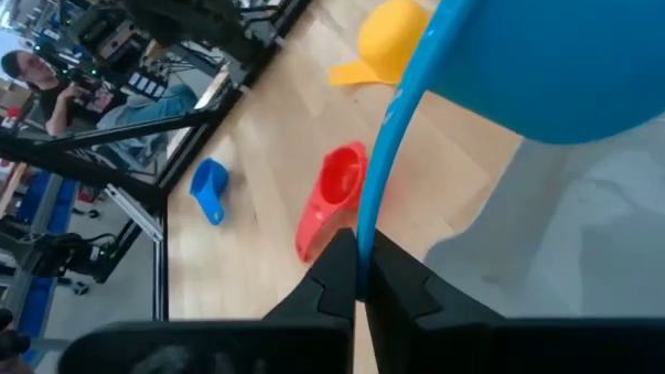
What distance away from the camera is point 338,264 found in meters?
0.079

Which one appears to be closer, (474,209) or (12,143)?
(474,209)

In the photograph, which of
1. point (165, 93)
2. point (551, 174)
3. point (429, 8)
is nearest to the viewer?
point (551, 174)

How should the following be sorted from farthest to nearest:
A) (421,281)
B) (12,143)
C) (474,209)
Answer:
(12,143), (474,209), (421,281)

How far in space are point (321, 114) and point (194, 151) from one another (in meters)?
0.363

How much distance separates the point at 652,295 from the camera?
0.181 metres

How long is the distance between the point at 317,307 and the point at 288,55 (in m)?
0.586

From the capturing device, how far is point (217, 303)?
1.520ft

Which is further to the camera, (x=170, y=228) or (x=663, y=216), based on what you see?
(x=170, y=228)

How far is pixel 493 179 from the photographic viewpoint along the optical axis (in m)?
0.265

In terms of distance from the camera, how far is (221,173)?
0.570 m

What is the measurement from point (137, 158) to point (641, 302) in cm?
280.7

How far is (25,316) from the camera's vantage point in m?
2.801

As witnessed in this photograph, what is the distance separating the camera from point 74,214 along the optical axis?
13.866 ft

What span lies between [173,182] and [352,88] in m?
0.480

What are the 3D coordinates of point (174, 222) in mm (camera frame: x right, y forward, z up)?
(-296, 672, -66)

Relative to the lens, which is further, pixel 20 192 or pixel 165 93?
pixel 20 192

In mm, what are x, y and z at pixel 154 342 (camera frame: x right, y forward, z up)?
(-17, 34, -15)

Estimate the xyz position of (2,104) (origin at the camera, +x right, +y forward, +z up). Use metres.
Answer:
(-3.436, 3.674, 0.860)

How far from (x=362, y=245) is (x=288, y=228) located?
334mm

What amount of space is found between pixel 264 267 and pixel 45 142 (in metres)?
0.482

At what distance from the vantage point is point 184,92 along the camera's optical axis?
205.0cm

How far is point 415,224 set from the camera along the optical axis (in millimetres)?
298
